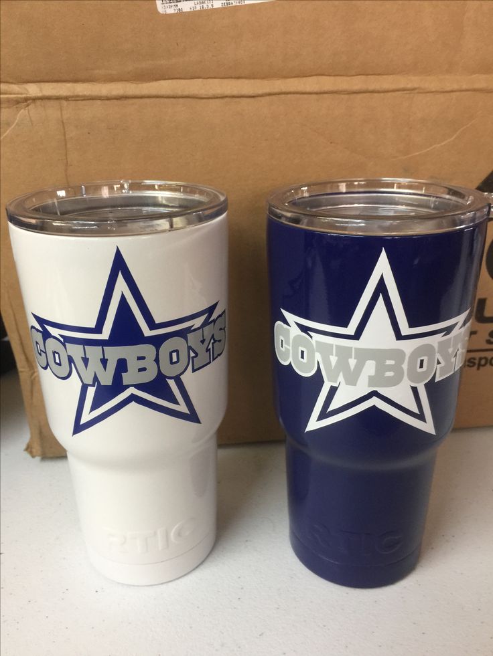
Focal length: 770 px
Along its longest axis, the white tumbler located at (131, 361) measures 183 millimetres.
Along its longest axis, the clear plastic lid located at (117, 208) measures 111 millimetres.
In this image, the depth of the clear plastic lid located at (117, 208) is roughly 411 millimetres.
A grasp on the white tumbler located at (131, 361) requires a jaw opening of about 84 millimetres.
